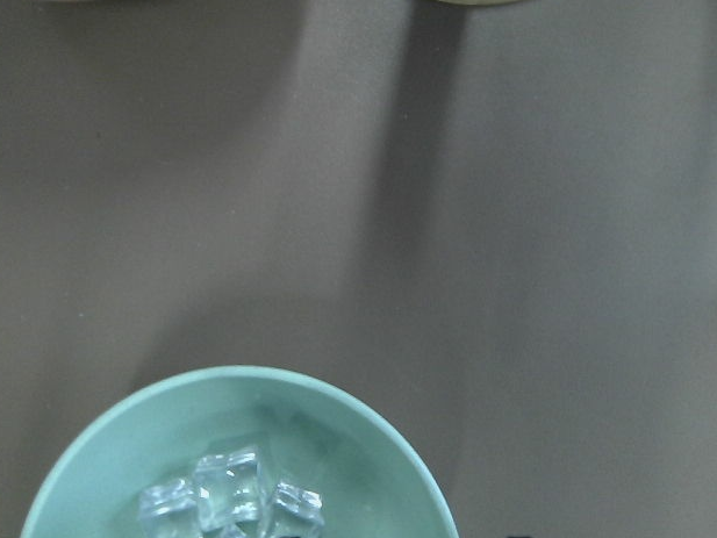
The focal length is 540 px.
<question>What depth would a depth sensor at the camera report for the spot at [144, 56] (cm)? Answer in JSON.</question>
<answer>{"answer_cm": 23.1}</answer>
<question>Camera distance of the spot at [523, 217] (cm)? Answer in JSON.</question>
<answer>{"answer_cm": 22.4}</answer>
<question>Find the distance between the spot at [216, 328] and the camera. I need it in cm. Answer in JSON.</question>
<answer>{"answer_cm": 22.1}</answer>
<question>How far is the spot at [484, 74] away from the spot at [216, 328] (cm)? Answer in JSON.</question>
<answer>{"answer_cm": 15.5}</answer>
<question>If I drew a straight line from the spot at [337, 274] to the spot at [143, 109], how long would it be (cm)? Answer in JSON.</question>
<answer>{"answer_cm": 10.9}</answer>
